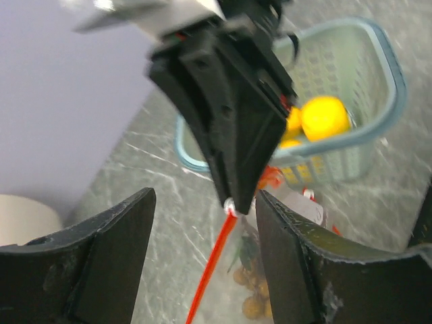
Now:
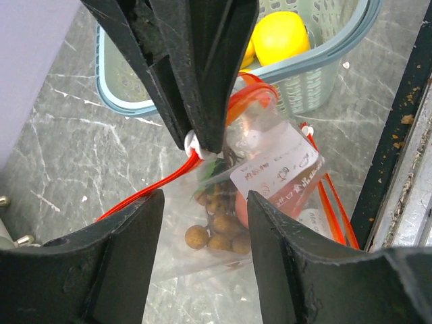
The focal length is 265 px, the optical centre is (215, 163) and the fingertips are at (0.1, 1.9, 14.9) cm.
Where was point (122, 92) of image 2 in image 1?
[191, 152]
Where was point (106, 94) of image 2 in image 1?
[180, 152]
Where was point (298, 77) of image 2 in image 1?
[338, 151]
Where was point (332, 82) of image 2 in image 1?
[370, 157]
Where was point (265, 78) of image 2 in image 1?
[310, 151]
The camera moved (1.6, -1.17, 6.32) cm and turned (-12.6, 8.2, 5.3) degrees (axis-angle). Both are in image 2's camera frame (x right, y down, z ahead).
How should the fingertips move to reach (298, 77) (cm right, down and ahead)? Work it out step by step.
In image 1: (338, 151)
Lens distortion: small
Without the rotation = (338, 151) rotated by (12.6, -8.2, -5.3) degrees = (294, 84)
Parallax in y = 84 - 77 = 7 px, too small to triangulate
Estimated depth ≈ 26.8 cm
Right of the camera = (x - centre x) · depth / focal length = (298 - 215) · 26.8 / 265 = 8.4 cm
Down from the camera = (y - centre y) · depth / focal length = (77 - 163) · 26.8 / 265 = -8.7 cm
Offset = (right, down, depth) - fingertips = (8.4, -8.7, 26.8) - (0.1, 1.9, 14.9) = (8.3, -10.6, 11.9) cm
If I closed now, would that point be between the fingertips? no
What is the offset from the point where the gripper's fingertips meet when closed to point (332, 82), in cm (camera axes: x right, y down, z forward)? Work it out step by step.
In image 1: (370, 157)
Lens distortion: small
Without the rotation = (370, 157) rotated by (12.6, -8.2, -5.3) degrees = (323, 88)
Parallax in x = 323 - 332 = -9 px, too small to triangulate
Estimated depth ≈ 32.0 cm
Right of the camera ≈ 14.3 cm
Down from the camera ≈ -9.9 cm
Offset = (right, down, depth) - fingertips = (14.3, -9.9, 32.0) - (0.1, 1.9, 14.9) = (14.2, -11.8, 17.1) cm
If I closed now, would that point be between the fingertips? no
